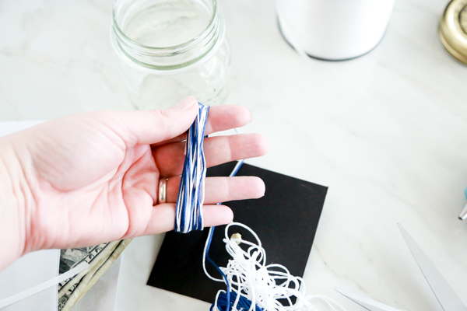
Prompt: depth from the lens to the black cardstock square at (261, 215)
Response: About 0.46 m.

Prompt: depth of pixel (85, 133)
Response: About 0.40 m.

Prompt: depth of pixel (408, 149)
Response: About 0.48 m.

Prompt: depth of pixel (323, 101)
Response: About 0.51 m.

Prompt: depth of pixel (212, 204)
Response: About 0.45 m.

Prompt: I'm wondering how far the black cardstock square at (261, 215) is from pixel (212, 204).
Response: Approximately 0.04 m.

